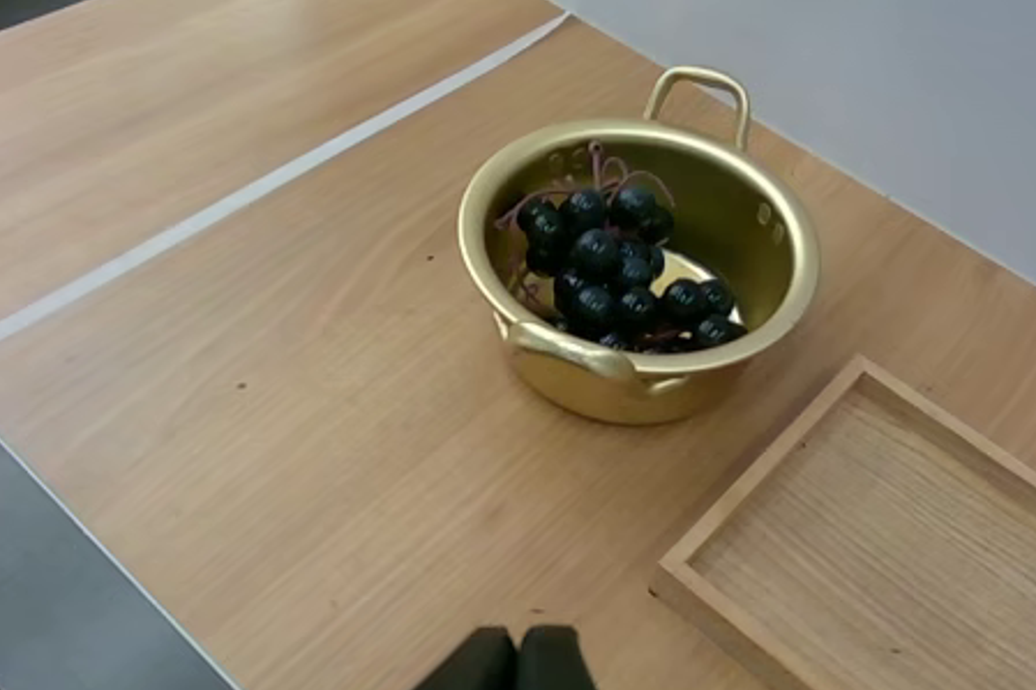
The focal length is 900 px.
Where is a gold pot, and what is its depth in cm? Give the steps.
Position in the image: (744, 229)
Opposite edges: (580, 123), (712, 402)
Size in pixels = sqrt((712 - 580)**2 + (402 - 123)**2) = 309 px
True size ~ 15.5 cm
Distance = focal length * true size / size in pixels = 900 * 15.5 / 309 = 45.1 cm
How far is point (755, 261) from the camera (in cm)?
45.7
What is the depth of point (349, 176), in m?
0.52
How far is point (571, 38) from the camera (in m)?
0.62
